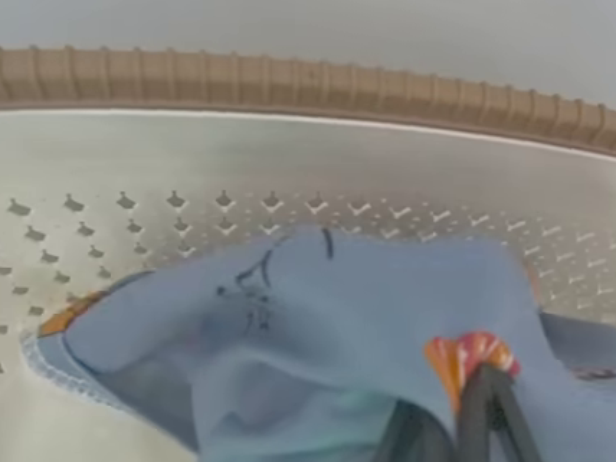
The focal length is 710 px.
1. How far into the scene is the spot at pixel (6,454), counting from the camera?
In this image, the depth of the spot at pixel (6,454) is roughly 25.7 cm.
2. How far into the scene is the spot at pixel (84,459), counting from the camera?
In this image, the depth of the spot at pixel (84,459) is roughly 26.1 cm.
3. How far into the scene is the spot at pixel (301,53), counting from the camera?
In this image, the depth of the spot at pixel (301,53) is roughly 25.5 cm.
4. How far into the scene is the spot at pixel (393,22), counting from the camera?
In this image, the depth of the spot at pixel (393,22) is roughly 23.7 cm.
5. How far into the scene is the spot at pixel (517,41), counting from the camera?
In this image, the depth of the spot at pixel (517,41) is roughly 25.1 cm.
